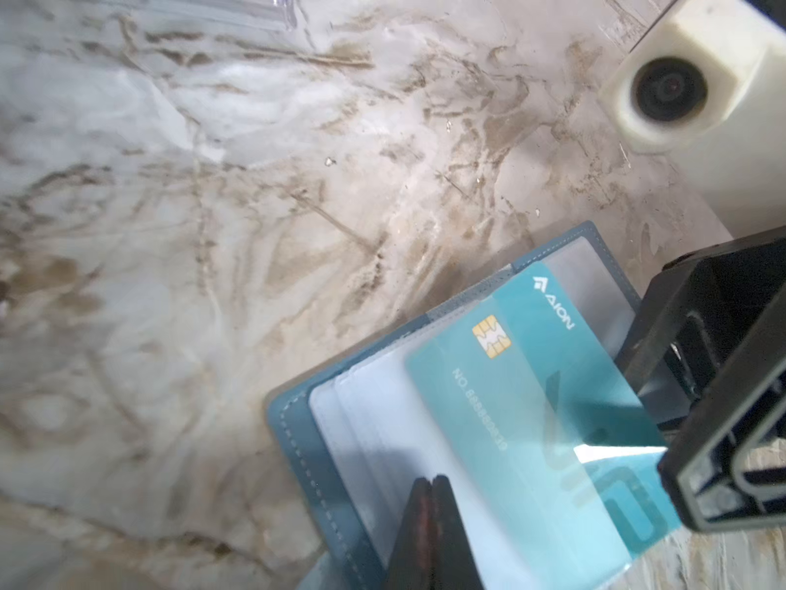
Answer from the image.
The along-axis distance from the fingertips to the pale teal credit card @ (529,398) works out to 1.3 cm.
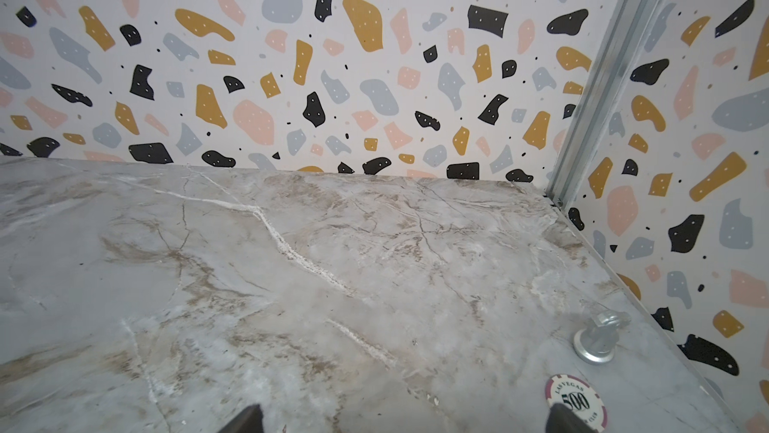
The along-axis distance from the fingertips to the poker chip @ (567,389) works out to 8.6 cm.
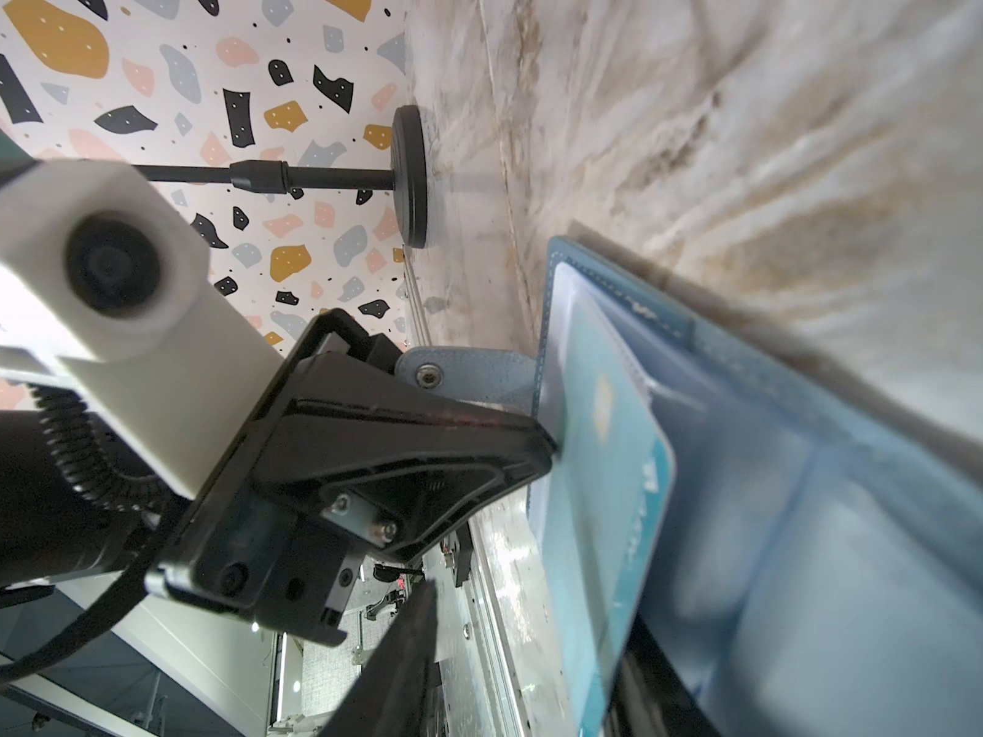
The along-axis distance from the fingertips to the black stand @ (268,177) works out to 30.8 cm.
